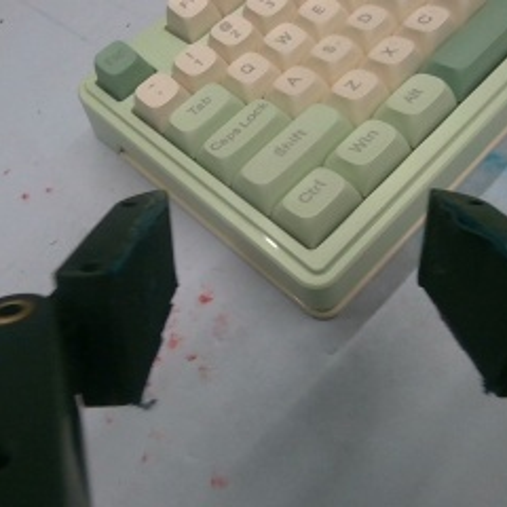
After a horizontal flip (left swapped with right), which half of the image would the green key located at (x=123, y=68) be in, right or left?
Right.
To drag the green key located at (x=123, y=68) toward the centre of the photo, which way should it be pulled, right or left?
Right.
